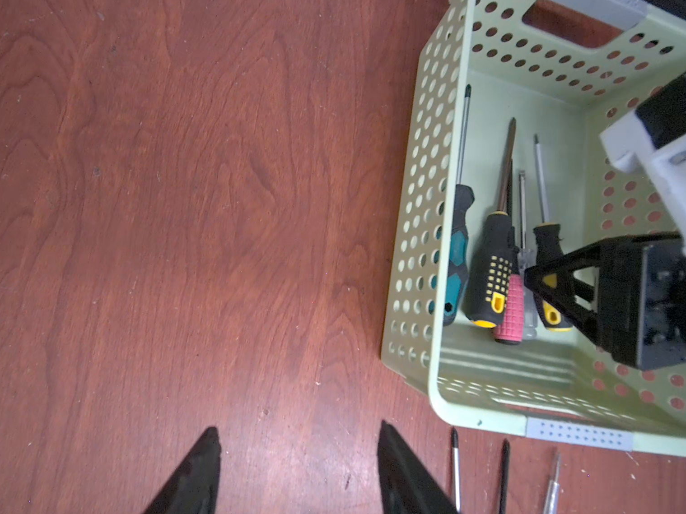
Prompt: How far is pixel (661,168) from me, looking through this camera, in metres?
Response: 0.201 m

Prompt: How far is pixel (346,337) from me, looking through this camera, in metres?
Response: 0.250 m

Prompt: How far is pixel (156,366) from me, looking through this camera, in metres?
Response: 0.203 m

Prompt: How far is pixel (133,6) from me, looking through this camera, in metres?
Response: 0.226 m

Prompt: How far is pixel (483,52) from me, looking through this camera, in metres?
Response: 0.297 m

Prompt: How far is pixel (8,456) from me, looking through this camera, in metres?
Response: 0.169 m

